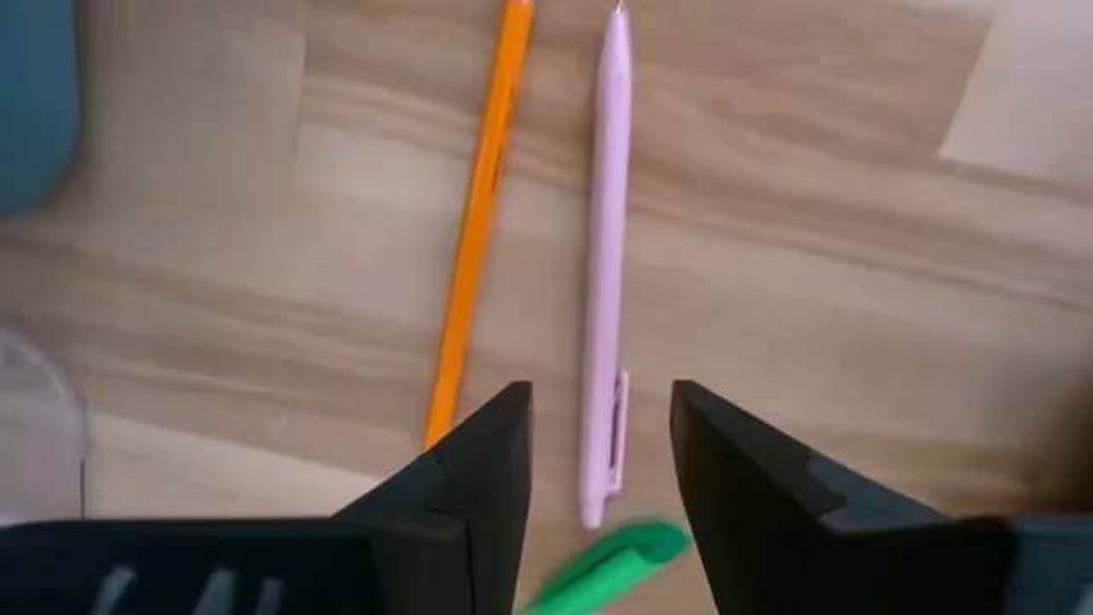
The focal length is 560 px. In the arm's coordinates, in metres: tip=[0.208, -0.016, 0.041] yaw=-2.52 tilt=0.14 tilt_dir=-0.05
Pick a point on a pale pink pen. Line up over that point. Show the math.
Pale pink pen: pixel (608, 257)
Going straight down, the gripper lands at: (614, 321)
Gap right in the picture: about -0.002 m
Gap up in the picture: about 0.020 m
Picture right, in the arm's axes = (cos(yaw), sin(yaw)) = (cos(-2.52), sin(-2.52)) = (-0.813, -0.582)
Picture up, in the arm's axes = (-sin(yaw), cos(yaw)) = (0.582, -0.813)
Move = gap right * picture right + gap up * picture up = -0.002 * (-0.813, -0.582) + 0.020 * (0.582, -0.813) = (0.013, -0.015) m
Target = tip + move = (0.208, -0.016) + (0.013, -0.015) = (0.221, -0.031) m
Distance to move = sqrt(0.013^2 + (-0.015)^2) = 0.01985 m
Lined up already (within 0.02 m)? 0.01985 < 0.02, so yes
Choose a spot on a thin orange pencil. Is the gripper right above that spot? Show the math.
Thin orange pencil: pixel (479, 204)
Going straight down, the gripper lands at: (614, 321)
Gap right in the picture: about -0.038 m
Gap up in the picture: about 0.035 m
Picture right, in the arm's axes = (cos(yaw), sin(yaw)) = (cos(-2.52), sin(-2.52)) = (-0.813, -0.582)
Picture up, in the arm's axes = (-sin(yaw), cos(yaw)) = (0.582, -0.813)
Move = gap right * picture right + gap up * picture up = -0.038 * (-0.813, -0.582) + 0.035 * (0.582, -0.813) = (0.051, -0.006) m
Target = tip + move = (0.208, -0.016) + (0.051, -0.006) = (0.259, -0.022) m
Distance to move = sqrt(0.051^2 + (-0.006)^2) = 0.051 m
Lined up (within 0.02 m)? 0.051 >= 0.02, so no
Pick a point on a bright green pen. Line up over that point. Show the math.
Bright green pen: pixel (617, 556)
Going straight down, the gripper lands at: (614, 321)
Gap right in the picture: about 0.003 m
Gap up in the picture: about -0.076 m
Picture right, in the arm's axes = (cos(yaw), sin(yaw)) = (cos(-2.52), sin(-2.52)) = (-0.813, -0.582)
Picture up, in the arm's axes = (-sin(yaw), cos(yaw)) = (0.582, -0.813)
Move = gap right * picture right + gap up * picture up = 0.003 * (-0.813, -0.582) + (-0.076) * (0.582, -0.813) = (-0.047, 0.060) m
Target = tip + move = (0.208, -0.016) + (-0.047, 0.060) = (0.161, 0.044) m
Distance to move = sqrt((-0.047)^2 + 0.060^2) = 0.076 m
Lined up already (within 0.02 m)? 0.076 >= 0.02, so no
